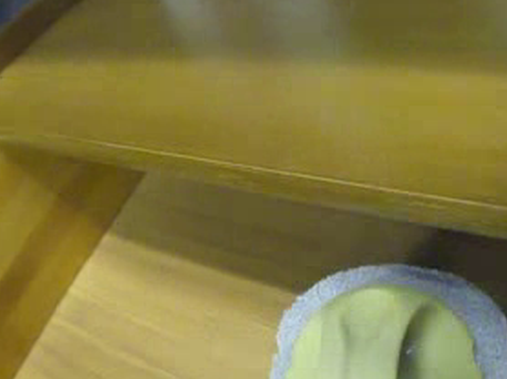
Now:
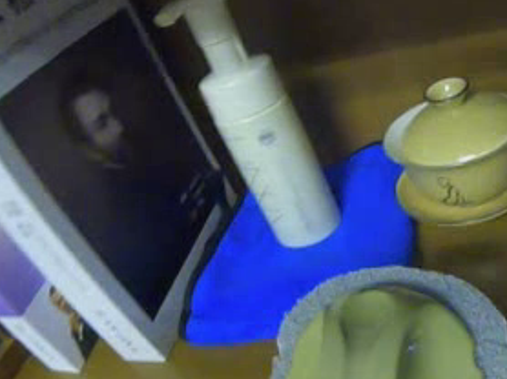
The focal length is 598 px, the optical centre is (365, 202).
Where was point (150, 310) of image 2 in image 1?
out of view
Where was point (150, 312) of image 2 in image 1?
out of view
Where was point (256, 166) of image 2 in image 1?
out of view
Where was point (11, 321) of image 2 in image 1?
out of view
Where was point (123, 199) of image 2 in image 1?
out of view
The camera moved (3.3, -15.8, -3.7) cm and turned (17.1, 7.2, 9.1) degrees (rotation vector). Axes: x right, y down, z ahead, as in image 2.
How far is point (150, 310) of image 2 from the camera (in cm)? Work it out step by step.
Match in image 1: out of view, so can't triangulate
Depth ≈ 31.9 cm
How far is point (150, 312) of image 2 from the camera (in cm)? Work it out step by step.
Match in image 1: out of view, so can't triangulate
Depth ≈ 31.9 cm
